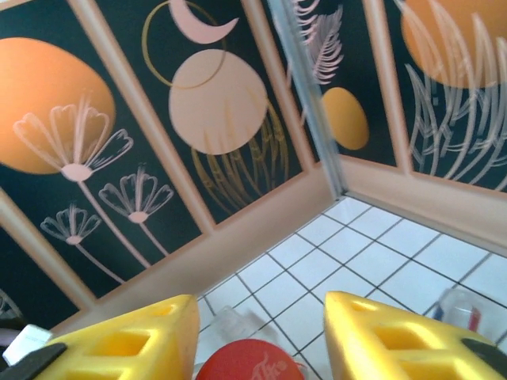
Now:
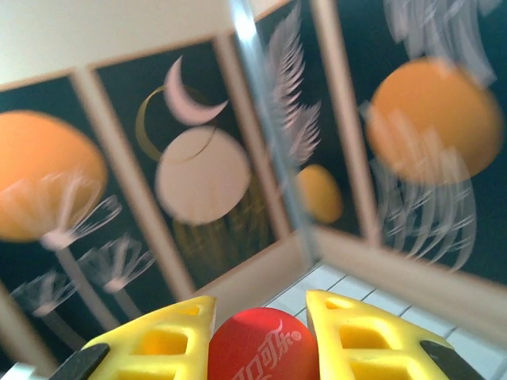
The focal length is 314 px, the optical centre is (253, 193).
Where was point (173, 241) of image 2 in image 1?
[191, 173]
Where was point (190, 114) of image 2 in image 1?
[197, 34]
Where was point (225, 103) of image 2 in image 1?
[236, 20]
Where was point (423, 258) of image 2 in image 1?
[463, 178]
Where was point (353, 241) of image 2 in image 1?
[383, 167]
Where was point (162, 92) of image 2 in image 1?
[163, 11]
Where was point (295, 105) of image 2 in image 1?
[315, 15]
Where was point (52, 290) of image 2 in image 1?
[75, 224]
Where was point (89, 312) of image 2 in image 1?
[115, 244]
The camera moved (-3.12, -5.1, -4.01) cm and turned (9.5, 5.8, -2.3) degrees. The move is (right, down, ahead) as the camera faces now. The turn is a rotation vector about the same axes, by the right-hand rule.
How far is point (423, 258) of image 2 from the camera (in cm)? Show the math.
In image 1: (463, 178)
Lens distortion: small
Corrected for the turn = (463, 178) rotated by (-9.5, -5.8, 2.3) degrees = (421, 237)
Disparity in y = 237 - 258 = -21 px
Pixels from centre = 237 - 193 = 44 px
Depth = (focal length · move down - pixels from centre · move ahead) / disparity = (314 · (-5.1) - 44 · (-4.01)) / (-21) = (-1601.4 - (-176.44)) / (-21) = -1424.96 / (-21) = 67.9 cm
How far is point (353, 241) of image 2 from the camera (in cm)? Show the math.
In image 1: (383, 167)
Lens distortion: small
Corrected for the turn = (383, 167) rotated by (-9.5, -5.8, 2.3) degrees = (347, 224)
Disparity in y = 224 - 241 = -17 px
Pixels from centre = 224 - 193 = 31 px
Depth = (focal length · move down - pixels from centre · move ahead) / disparity = (314 · (-5.1) - 31 · (-4.01)) / (-17) = (-1601.4 - (-124.31)) / (-17) = -1477.09 / (-17) = 86.9 cm
